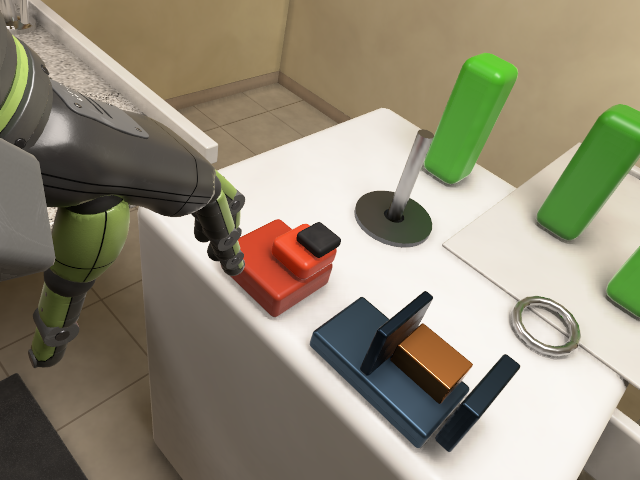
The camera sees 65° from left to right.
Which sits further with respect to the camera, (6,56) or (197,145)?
(197,145)

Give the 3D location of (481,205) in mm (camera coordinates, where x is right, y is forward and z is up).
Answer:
(336, 1045, 72)

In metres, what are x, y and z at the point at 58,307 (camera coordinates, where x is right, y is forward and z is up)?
(-0.123, 0.236, -0.032)

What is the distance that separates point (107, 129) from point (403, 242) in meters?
0.734

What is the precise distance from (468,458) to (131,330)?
1.398 meters

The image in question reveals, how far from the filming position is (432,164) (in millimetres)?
1065

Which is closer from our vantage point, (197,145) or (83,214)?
(83,214)

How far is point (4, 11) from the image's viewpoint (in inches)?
52.44

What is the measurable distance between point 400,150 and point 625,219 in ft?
1.681

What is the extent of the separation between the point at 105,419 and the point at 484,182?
1275 millimetres

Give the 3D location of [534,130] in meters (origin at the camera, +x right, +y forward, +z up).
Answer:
(0.958, 2.245, 0.489)

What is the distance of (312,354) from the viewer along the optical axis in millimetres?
703

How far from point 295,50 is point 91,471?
2.494m

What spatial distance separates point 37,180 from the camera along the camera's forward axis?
10.5cm

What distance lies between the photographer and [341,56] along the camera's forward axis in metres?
2.833

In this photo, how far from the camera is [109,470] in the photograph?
4.639ft

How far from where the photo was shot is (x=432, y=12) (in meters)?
2.356

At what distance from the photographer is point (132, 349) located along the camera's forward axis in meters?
1.697

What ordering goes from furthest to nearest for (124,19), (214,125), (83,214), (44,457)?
1. (214,125)
2. (124,19)
3. (44,457)
4. (83,214)

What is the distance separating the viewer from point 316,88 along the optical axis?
3064 millimetres

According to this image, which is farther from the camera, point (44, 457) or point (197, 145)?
point (44, 457)

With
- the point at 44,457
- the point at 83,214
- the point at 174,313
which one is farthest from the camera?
the point at 44,457
